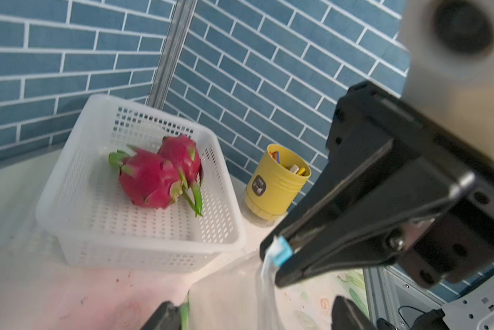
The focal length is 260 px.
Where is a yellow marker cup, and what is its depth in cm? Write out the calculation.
Pixel: (275, 185)
Endpoints: (254, 213), (294, 152)
Apparent size = sqrt((294 - 254)^2 + (213 - 152)^2) = 73 px
Actual size: about 16.9 cm
Depth = focal length * actual size / apparent size = 260 * 16.9 / 73 = 60.2 cm
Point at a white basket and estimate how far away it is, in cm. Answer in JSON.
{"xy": [90, 194], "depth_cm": 44.6}
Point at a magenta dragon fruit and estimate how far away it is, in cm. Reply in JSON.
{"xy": [152, 180], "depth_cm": 42.4}
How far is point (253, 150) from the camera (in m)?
0.74
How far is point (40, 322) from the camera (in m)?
0.29
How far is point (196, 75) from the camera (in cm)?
71.5
